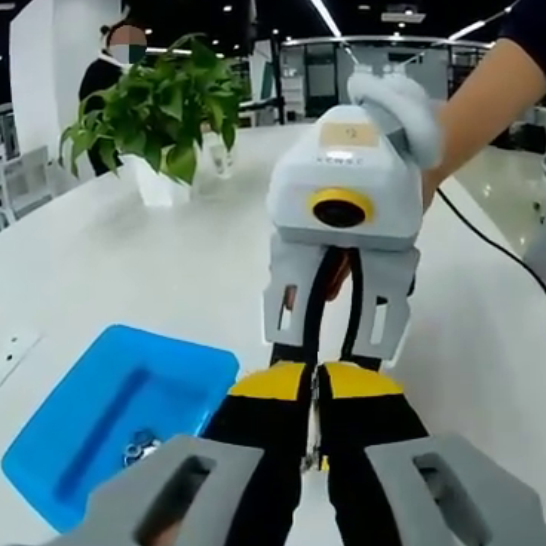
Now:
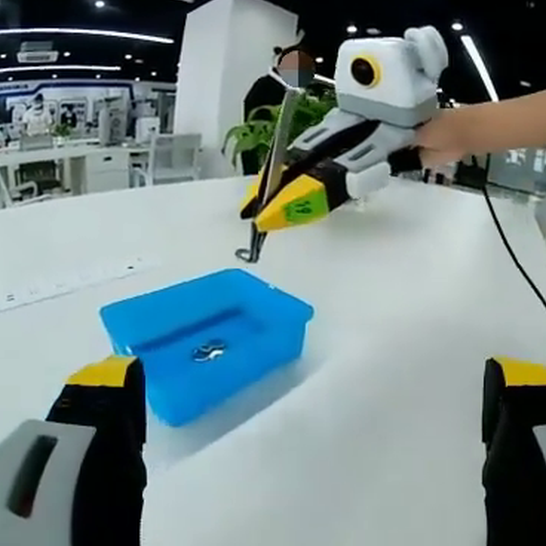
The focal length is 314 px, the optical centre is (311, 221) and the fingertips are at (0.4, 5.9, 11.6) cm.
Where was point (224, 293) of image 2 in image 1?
[118, 359]
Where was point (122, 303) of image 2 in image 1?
[20, 438]
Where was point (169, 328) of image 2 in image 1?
[81, 439]
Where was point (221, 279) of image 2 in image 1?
[107, 343]
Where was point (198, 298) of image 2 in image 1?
[94, 382]
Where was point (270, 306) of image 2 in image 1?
[177, 359]
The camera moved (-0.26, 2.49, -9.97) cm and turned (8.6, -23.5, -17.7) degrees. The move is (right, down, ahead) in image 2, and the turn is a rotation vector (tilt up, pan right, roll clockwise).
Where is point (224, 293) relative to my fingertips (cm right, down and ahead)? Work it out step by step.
Same point in image 1: (118, 359)
Lens distortion: too large to triangulate
Depth by eye ≈ 33.5 cm
Right of the camera ≈ -9.7 cm
Down from the camera ≈ 8.0 cm
From the fingertips = (right, down, depth) − fingertips = (-9.7, 8.0, 33.5) − (0.4, 5.9, 11.6) = (-10.1, 2.1, 21.9) cm
Between the fingers? no
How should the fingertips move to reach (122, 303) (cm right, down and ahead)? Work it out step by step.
Same point in image 1: (20, 438)
Lens distortion: too large to triangulate
Depth by eye ≈ 24.4 cm
Right of the camera ≈ -17.4 cm
Down from the camera ≈ 7.5 cm
From the fingertips = (right, down, depth) − fingertips = (-17.4, 7.5, 24.4) − (0.4, 5.9, 11.6) = (-17.8, 1.6, 12.8) cm
Between the fingers? no
